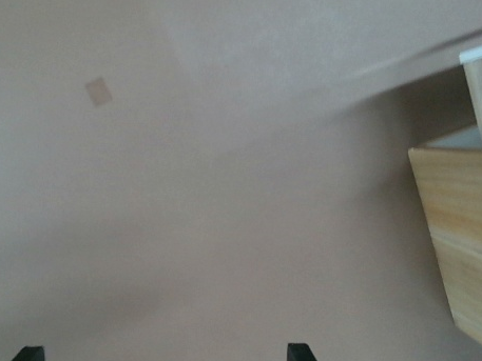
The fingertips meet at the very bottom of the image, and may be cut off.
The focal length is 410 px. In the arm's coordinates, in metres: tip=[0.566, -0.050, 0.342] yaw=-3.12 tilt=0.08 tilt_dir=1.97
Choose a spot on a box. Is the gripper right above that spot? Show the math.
Box: pixel (480, 247)
Going straight down, the gripper lands at: (177, 202)
Error right in the picture ≈ 0.325 m
Error up in the picture ≈ -0.041 m
Picture right, in the arm's axes = (cos(yaw), sin(yaw)) = (cos(-3.12), sin(-3.12)) = (-1.000, -0.022)
Picture up, in the arm's axes = (-sin(yaw), cos(yaw)) = (0.022, -1.000)
Move = error right · picture right + error up · picture up = 0.325 · (-1.000, -0.022) + (-0.041) · (0.022, -1.000) = (-0.326, 0.034) m
New position = tip + move = (0.566, -0.050) + (-0.326, 0.034) = (0.240, -0.016) m
Length of the move = √((-0.326)² + 0.034²) = 0.328 m
Lined up (within 0.02 m)? 0.328 ≥ 0.02, so no
